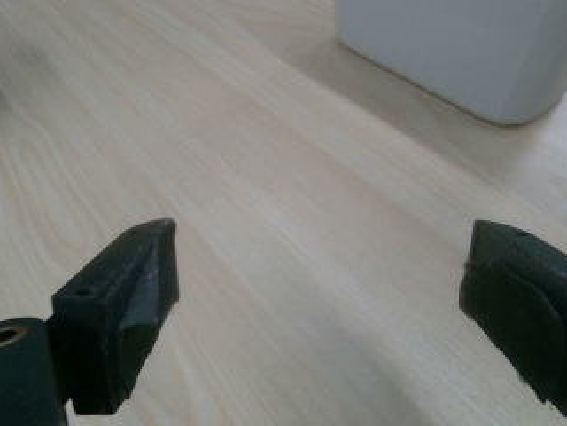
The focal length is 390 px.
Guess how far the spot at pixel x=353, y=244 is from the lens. 175 mm
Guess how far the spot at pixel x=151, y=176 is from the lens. 210 mm
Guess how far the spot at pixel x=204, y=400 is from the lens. 143 mm
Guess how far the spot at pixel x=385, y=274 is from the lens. 165 mm
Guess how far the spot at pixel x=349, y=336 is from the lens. 152 mm
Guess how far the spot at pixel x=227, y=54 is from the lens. 269 mm
